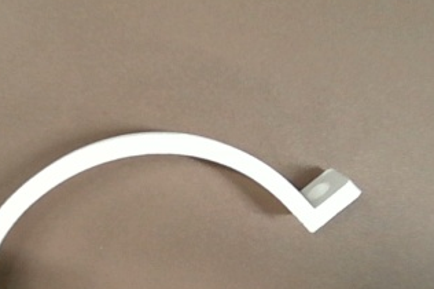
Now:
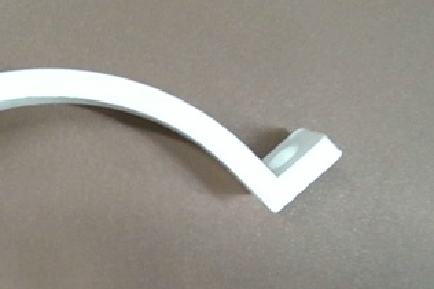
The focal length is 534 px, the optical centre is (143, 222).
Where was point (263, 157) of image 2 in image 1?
[302, 189]
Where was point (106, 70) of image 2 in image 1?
[191, 125]
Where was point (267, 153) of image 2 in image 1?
[305, 185]
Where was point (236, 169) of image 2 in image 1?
[284, 201]
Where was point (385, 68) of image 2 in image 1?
[395, 121]
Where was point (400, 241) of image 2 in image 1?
[401, 249]
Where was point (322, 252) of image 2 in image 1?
[342, 256]
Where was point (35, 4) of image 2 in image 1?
[142, 78]
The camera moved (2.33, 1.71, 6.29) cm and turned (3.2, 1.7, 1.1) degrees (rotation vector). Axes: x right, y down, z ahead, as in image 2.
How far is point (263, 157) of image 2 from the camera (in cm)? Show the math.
In image 1: (302, 189)
Lens distortion: small
Corrected for the turn = (302, 189) rotated by (-3.2, -1.7, -1.1) degrees = (284, 216)
Disparity in y = 216 − 157 = 59 px
Pixels from centre = 216 − 222 = -6 px
Depth = (focal length × move down − pixels from centre × move ahead) / disparity = (534 × 1.71 − (-6) × 6.29) / 59 = (913.14 − (-37.74)) / 59 = 950.88 / 59 = 16.1 cm
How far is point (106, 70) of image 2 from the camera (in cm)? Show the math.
In image 1: (191, 125)
Lens distortion: small
Corrected for the turn = (191, 125) rotated by (-3.2, -1.7, -1.1) degrees = (173, 155)
Disparity in y = 155 − 70 = 85 px
Pixels from centre = 155 − 222 = -67 px
Depth = (focal length × move down − pixels from centre × move ahead) / disparity = (534 × 1.71 − (-67) × 6.29) / 85 = (913.14 − (-421.43)) / 85 = 1334.57 / 85 = 15.7 cm
